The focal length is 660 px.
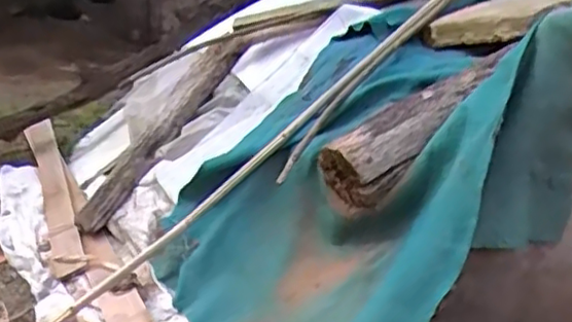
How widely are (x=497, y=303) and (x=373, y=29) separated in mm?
675

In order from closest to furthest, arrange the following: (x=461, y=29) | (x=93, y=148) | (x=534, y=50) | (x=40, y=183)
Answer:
(x=534, y=50), (x=461, y=29), (x=40, y=183), (x=93, y=148)

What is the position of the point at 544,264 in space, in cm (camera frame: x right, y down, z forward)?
(47.0, 18.9, 120.4)

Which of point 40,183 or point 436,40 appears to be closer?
point 436,40

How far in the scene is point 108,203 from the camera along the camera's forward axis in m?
1.608

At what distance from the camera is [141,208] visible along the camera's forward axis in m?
1.561

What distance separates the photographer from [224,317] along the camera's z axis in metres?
1.336

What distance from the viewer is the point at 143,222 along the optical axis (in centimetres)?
152.9

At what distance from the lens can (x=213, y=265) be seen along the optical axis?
135.9 centimetres

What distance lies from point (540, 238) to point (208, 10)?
1.268 metres

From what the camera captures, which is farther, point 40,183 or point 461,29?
point 40,183

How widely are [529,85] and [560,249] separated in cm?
32.3

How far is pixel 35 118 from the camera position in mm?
2068

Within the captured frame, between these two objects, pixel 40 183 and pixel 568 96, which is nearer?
pixel 568 96

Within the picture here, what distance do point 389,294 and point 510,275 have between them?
0.819ft

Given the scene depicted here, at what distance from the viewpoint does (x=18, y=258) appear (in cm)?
156.1

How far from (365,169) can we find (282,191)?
248 millimetres

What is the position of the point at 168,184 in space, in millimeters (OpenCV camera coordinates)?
(-278, 56, 1549)

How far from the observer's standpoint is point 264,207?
1340mm

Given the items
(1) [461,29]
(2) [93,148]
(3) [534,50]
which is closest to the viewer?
(3) [534,50]

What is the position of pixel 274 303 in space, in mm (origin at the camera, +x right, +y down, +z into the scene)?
(-23, 281, 1292)

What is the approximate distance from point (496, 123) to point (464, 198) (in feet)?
0.423

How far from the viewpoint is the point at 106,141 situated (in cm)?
209.8
